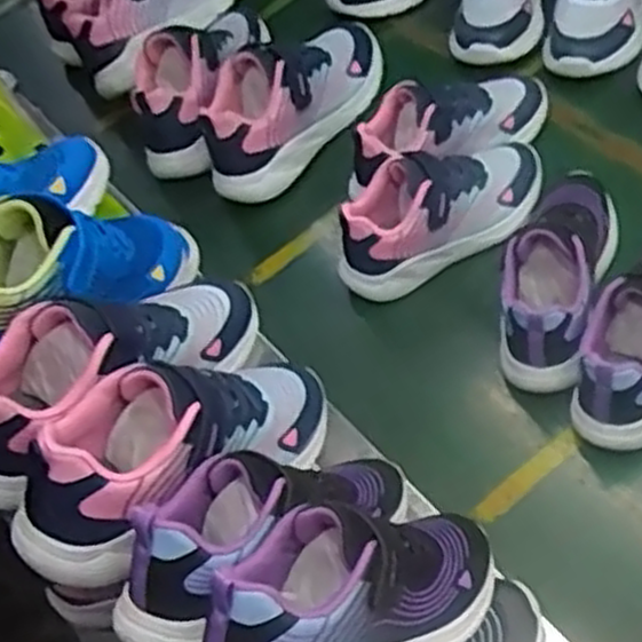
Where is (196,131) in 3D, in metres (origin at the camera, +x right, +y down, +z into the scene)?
(-0.124, -0.190, 0.937)

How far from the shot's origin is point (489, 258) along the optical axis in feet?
2.60

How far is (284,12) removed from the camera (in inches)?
43.76

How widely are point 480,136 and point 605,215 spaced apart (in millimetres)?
154

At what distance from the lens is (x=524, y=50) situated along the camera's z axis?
35.86 inches

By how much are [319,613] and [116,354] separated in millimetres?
229

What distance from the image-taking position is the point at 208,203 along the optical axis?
38.08 inches

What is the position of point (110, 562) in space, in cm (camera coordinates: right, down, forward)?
(-12.6, 14.7, 52.0)

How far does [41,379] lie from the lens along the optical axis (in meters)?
0.61

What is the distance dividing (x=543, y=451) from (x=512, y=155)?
0.29m

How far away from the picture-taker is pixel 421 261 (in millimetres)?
774

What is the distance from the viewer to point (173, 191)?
975 millimetres

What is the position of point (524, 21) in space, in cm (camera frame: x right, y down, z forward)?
(20.9, -29.9, 90.3)

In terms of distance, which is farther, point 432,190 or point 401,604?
point 432,190

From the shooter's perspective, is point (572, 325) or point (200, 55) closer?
point (572, 325)

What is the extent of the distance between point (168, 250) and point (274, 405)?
21.4cm

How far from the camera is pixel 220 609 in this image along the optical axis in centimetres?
41.3

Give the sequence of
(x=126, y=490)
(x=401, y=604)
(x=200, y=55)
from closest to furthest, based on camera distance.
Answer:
(x=401, y=604) < (x=126, y=490) < (x=200, y=55)

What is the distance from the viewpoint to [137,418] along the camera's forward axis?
55.5 cm

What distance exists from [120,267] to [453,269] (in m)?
0.29

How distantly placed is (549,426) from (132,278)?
35.3 centimetres

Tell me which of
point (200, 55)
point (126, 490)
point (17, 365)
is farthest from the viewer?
point (200, 55)
